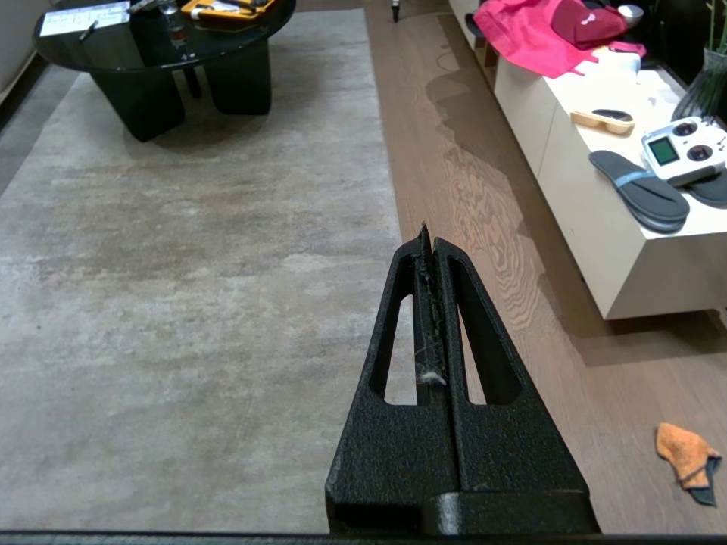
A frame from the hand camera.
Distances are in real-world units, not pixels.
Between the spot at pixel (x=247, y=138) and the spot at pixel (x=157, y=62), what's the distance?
1.5ft.
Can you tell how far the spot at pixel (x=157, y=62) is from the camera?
5.2ft.
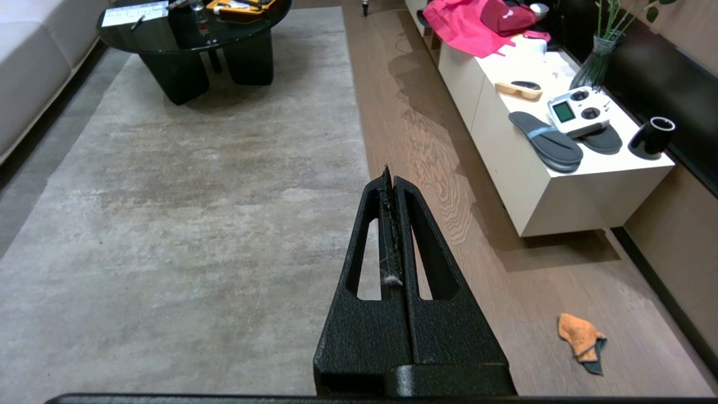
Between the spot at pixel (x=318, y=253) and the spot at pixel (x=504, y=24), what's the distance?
4.1ft.
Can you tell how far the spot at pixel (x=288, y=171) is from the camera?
5.3ft.
